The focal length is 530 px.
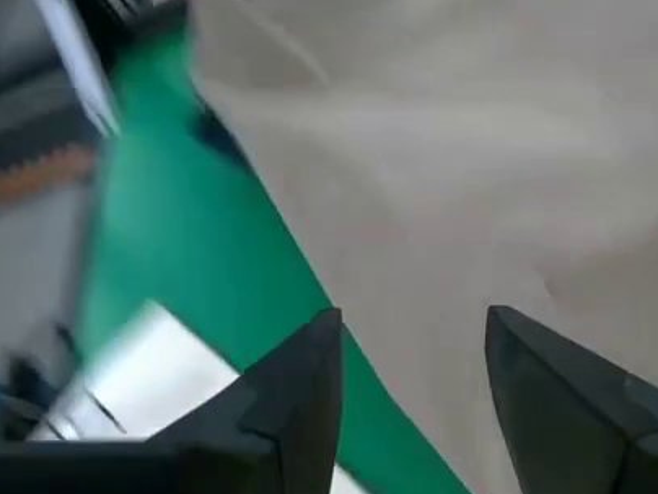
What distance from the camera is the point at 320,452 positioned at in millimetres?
79

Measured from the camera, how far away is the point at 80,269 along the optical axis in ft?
1.383

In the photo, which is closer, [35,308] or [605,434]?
[605,434]

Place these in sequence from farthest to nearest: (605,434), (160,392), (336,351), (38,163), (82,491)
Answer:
(38,163) > (160,392) > (336,351) > (605,434) > (82,491)

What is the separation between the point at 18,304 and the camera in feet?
1.396

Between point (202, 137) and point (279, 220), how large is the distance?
0.083 metres

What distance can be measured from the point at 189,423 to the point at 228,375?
0.271m

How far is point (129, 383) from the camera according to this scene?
1.136 feet

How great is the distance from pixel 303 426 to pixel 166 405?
0.287 meters

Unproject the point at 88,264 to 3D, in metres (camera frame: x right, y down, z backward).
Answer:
(-0.185, 0.014, -0.421)

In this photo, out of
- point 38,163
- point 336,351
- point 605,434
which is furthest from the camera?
point 38,163

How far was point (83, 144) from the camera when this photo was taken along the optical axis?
51.0 centimetres

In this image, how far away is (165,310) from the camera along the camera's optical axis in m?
0.369

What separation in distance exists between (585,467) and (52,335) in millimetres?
405

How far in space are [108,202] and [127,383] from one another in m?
0.173

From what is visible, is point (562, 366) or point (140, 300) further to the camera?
point (140, 300)

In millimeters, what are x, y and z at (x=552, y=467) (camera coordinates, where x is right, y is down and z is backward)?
(33, 32, -74)

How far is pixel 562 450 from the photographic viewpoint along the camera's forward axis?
0.071 metres

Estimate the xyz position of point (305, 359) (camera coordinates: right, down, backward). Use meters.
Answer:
(-0.003, 0.017, -0.079)

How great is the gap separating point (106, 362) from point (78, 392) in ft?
0.081

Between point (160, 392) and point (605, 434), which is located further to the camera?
point (160, 392)

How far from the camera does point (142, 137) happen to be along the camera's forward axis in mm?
486

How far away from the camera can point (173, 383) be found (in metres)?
0.335
